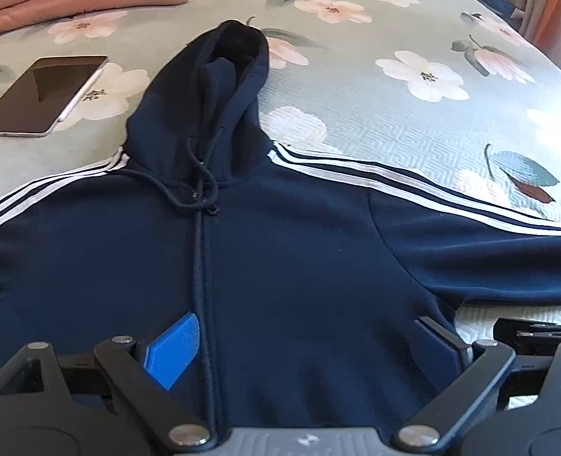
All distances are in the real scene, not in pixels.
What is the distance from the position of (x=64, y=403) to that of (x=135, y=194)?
0.379m

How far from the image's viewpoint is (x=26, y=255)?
0.359 m

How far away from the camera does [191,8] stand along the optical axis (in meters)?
0.813

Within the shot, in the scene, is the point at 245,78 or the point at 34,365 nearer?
the point at 34,365

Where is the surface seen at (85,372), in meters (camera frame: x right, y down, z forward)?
(-0.051, 0.037, 0.088)

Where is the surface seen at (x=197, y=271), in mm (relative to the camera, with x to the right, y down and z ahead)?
(-79, 41, 370)

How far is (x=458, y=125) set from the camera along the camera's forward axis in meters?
0.599

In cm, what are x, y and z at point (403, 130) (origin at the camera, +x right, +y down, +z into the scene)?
(18.6, -14.8, 56.7)

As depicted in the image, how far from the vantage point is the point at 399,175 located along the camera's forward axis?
464 millimetres

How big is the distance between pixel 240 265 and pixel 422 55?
2.171ft

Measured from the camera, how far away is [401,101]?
0.622 m

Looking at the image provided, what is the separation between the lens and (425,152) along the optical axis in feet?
1.775

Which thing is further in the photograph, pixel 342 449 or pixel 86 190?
pixel 86 190

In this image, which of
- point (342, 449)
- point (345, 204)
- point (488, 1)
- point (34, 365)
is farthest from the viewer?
point (488, 1)

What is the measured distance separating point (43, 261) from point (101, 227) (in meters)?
0.074

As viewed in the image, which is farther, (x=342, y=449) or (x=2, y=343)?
(x=2, y=343)

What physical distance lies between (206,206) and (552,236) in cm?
42.9

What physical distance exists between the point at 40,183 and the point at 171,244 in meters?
0.197

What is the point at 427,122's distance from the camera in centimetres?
58.9

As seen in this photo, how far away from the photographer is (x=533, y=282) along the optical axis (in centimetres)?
39.5

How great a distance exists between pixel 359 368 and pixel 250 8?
82.5 cm

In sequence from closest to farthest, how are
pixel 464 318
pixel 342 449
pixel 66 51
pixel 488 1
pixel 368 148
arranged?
pixel 342 449, pixel 464 318, pixel 368 148, pixel 66 51, pixel 488 1

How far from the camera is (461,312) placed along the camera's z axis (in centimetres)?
37.2
